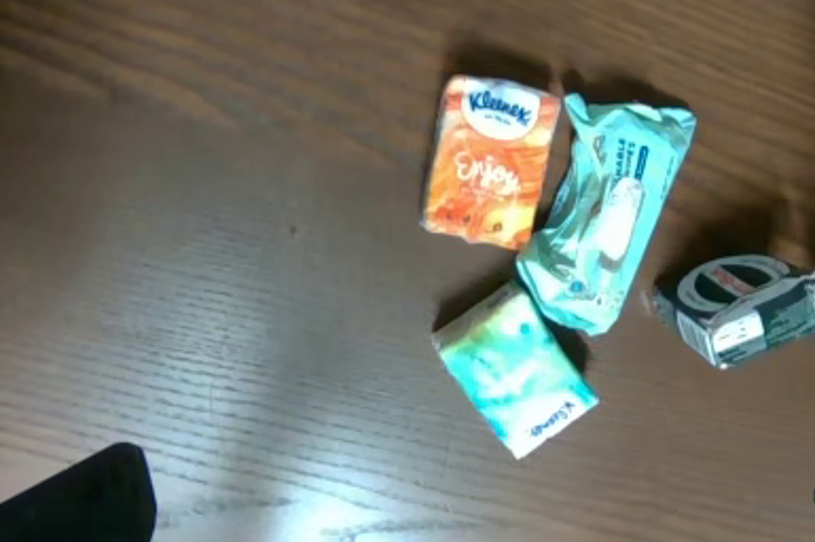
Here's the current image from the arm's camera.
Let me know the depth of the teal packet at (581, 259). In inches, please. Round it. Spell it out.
thirteen inches

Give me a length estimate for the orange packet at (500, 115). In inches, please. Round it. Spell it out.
three inches

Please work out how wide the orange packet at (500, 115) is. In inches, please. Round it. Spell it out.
two inches

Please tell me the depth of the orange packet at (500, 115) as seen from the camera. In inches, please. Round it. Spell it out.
twelve inches

